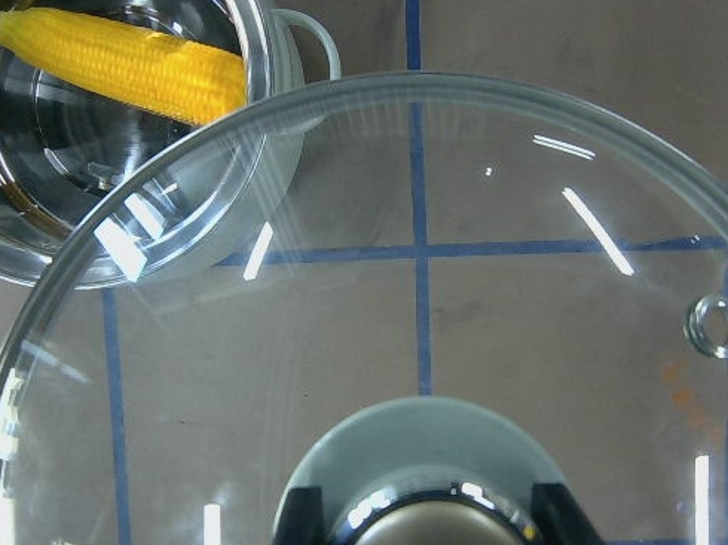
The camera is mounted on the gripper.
distance camera to the spot at pixel [406, 523]: 13.6 centimeters
depth reading for the spot at pixel [724, 125]: 49.8 centimeters
est. distance the spot at pixel [428, 227] to the spot at pixel [583, 242]: 11.0 centimeters
the spot at pixel [173, 6] distance to camera: 46.6 centimeters
